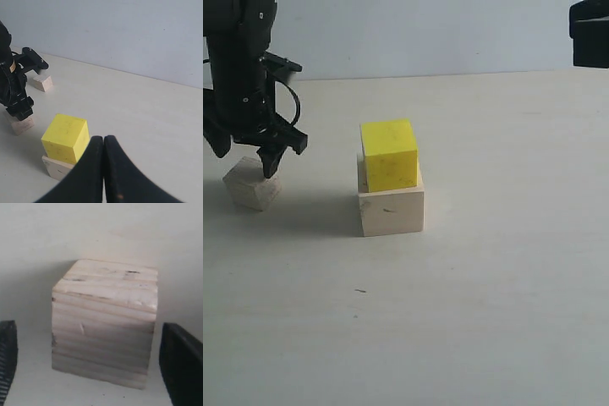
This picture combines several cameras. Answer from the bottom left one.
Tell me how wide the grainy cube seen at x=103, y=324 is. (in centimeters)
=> Approximately 5.0 centimeters
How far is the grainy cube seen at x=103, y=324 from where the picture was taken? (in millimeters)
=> Approximately 131 millimeters
